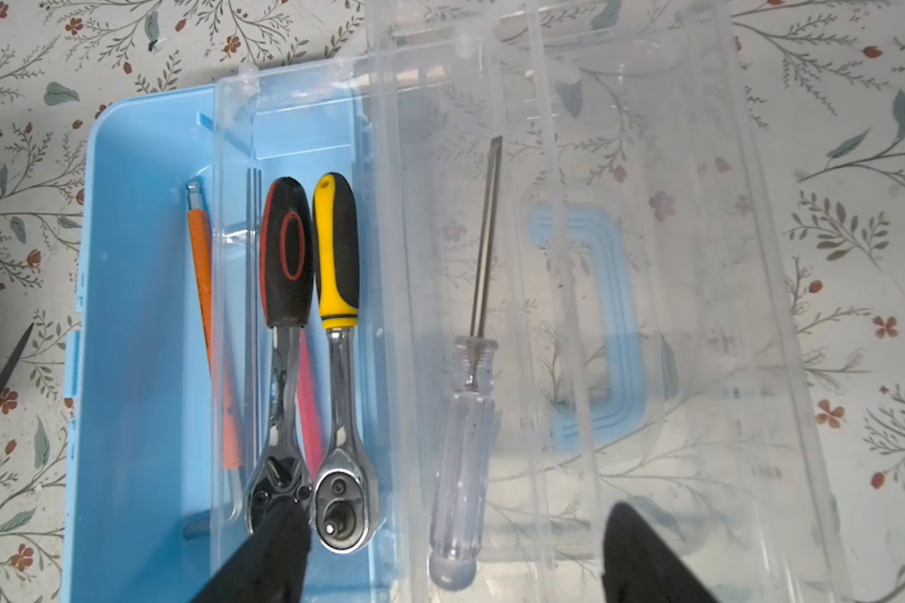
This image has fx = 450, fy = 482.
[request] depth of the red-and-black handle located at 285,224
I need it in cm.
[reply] Roughly 19.9 cm.
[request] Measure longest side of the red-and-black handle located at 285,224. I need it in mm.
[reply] I'd guess 65 mm.
